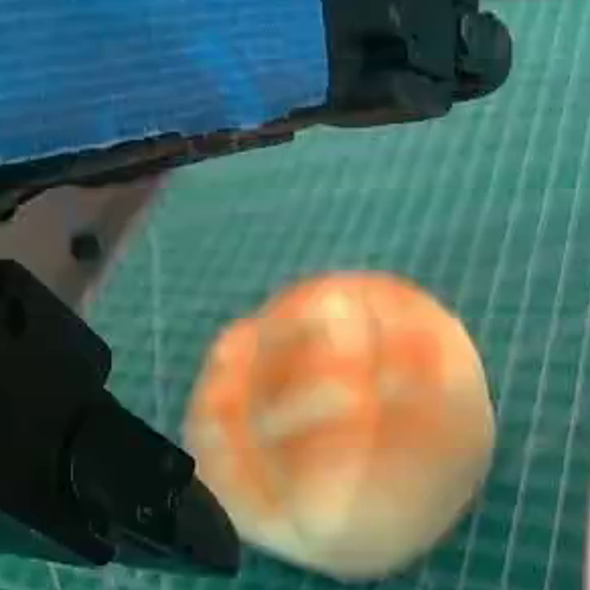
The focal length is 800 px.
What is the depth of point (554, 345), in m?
0.221
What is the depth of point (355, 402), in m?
0.177
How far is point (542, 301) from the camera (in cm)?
23.3
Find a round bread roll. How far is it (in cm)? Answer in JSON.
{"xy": [341, 420], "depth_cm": 17.5}
